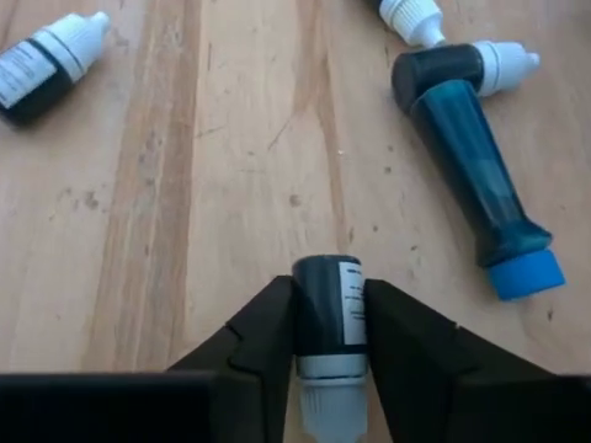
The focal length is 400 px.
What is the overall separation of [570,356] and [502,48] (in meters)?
0.096

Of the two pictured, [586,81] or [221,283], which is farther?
[586,81]

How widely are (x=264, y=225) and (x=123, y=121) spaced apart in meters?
0.062

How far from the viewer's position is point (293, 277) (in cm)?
10.1

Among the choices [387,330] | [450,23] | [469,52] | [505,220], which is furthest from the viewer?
[450,23]

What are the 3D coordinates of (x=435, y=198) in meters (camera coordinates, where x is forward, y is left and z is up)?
(0.127, -0.044, 0.007)

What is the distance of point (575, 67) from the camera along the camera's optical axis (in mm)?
149

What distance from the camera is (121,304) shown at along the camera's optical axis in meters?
0.111

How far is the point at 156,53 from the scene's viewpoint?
145 mm

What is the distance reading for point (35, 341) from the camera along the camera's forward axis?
0.107 meters

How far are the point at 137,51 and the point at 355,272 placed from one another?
11.5cm

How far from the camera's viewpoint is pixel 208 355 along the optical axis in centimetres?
6.3

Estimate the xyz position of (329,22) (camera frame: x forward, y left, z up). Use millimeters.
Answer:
(154, -13, 77)

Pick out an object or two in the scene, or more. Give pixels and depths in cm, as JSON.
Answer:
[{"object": "small dark bottle", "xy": [329, 309], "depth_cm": 9.3}]

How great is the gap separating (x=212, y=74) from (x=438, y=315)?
0.367 feet

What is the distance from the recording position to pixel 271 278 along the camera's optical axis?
0.116m

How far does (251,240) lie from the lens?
0.120 metres

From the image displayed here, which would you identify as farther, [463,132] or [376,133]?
[376,133]
